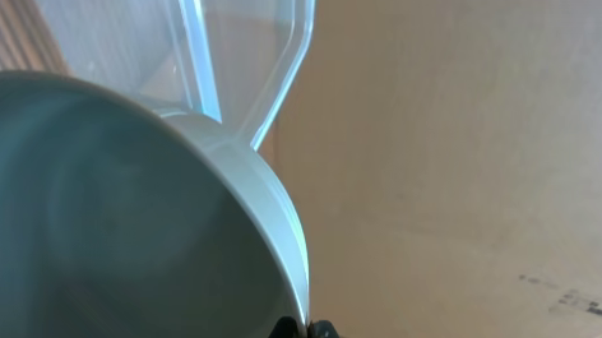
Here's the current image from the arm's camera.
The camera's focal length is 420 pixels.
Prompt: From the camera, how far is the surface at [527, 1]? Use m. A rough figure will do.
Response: 0.47

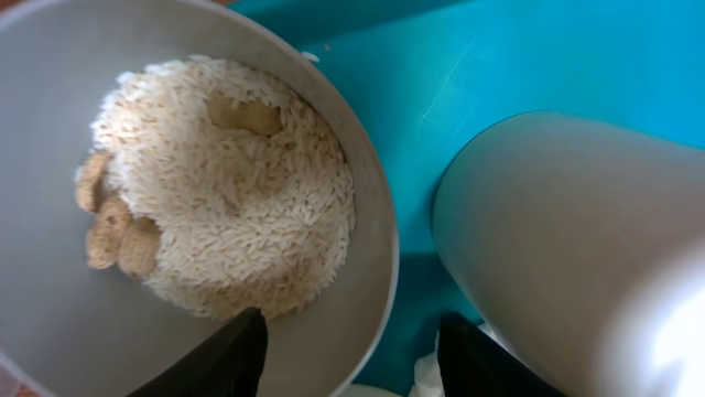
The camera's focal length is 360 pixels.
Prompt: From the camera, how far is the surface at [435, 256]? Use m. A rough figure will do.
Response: 0.14

